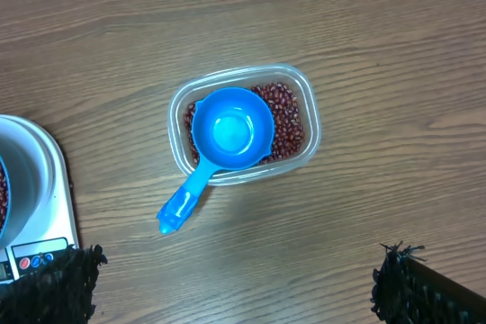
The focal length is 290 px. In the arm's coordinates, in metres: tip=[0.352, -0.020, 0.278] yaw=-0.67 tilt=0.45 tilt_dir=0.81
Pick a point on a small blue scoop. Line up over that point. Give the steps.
Small blue scoop: pixel (234, 124)
Going straight down, the gripper lands at: (231, 191)
Error right in the picture ≈ 0.002 m
Error up in the picture ≈ 0.081 m
Picture right, in the arm's axes = (cos(yaw), sin(yaw)) = (cos(-0.67), sin(-0.67)) = (0.784, -0.621)
Picture up, in the arm's axes = (-sin(yaw), cos(yaw)) = (0.621, 0.784)
Move = error right × picture right + error up × picture up = 0.002 × (0.784, -0.621) + 0.081 × (0.621, 0.784) = (0.052, 0.062) m
Target = tip + move = (0.352, -0.020) + (0.052, 0.062) = (0.404, 0.042) m
Distance to move = √(0.052² + 0.062²) = 0.081 m
Lined up before the move (within 0.02 m)? 0.081 ≥ 0.02, so no
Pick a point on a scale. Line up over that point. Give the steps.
Scale: pixel (48, 234)
Going straight down, the gripper lands at: (231, 191)
Error right in the picture ≈ -0.224 m
Error up in the picture ≈ -0.052 m
Picture right, in the arm's axes = (cos(yaw), sin(yaw)) = (cos(-0.67), sin(-0.67)) = (0.784, -0.621)
Picture up, in the arm's axes = (-sin(yaw), cos(yaw)) = (0.621, 0.784)
Move = error right × picture right + error up × picture up = -0.224 × (0.784, -0.621) + (-0.052) × (0.621, 0.784) = (-0.208, 0.098) m
Target = tip + move = (0.352, -0.020) + (-0.208, 0.098) = (0.144, 0.078) m
Distance to move = √((-0.208)² + 0.098²) = 0.230 m
Lined up before the move (within 0.02 m)? 0.230 ≥ 0.02, so no
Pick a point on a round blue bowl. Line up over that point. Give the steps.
Round blue bowl: pixel (23, 206)
Going straight down, the gripper lands at: (231, 191)
Error right in the picture ≈ -0.216 m
Error up in the picture ≈ -0.011 m
Picture right, in the arm's axes = (cos(yaw), sin(yaw)) = (cos(-0.67), sin(-0.67)) = (0.784, -0.621)
Picture up, in the arm's axes = (-sin(yaw), cos(yaw)) = (0.621, 0.784)
Move = error right × picture right + error up × picture up = -0.216 × (0.784, -0.621) + (-0.011) × (0.621, 0.784) = (-0.176, 0.126) m
Target = tip + move = (0.352, -0.020) + (-0.176, 0.126) = (0.176, 0.106) m
Distance to move = √((-0.176)² + 0.126²) = 0.216 m
Lined up before the move (within 0.02 m)? 0.216 ≥ 0.02, so no
